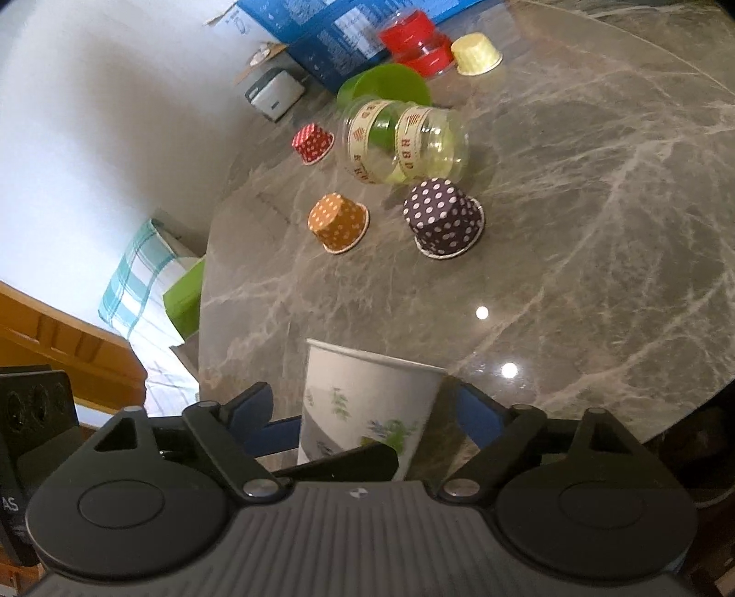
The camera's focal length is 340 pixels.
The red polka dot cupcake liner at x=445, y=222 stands 3cm high.
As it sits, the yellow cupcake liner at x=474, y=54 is 3cm tall.
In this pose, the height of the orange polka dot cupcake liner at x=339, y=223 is 3cm.
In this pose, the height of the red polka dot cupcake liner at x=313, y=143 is 3cm.
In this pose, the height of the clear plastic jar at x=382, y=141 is 7cm.
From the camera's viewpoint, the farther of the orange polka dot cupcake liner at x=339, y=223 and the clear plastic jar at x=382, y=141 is the orange polka dot cupcake liner.
